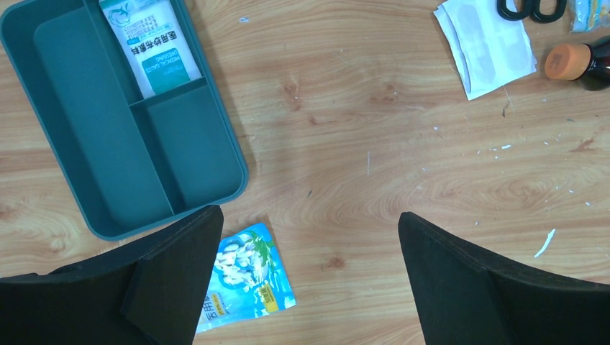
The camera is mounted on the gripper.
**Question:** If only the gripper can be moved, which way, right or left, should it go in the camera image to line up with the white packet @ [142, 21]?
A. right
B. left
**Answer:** B

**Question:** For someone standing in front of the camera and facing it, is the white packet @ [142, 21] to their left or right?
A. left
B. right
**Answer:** B

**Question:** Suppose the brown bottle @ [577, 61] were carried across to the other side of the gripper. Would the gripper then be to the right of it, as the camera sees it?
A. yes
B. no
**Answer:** A

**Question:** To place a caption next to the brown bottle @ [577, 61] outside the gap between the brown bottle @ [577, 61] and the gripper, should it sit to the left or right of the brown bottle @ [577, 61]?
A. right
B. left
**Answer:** A

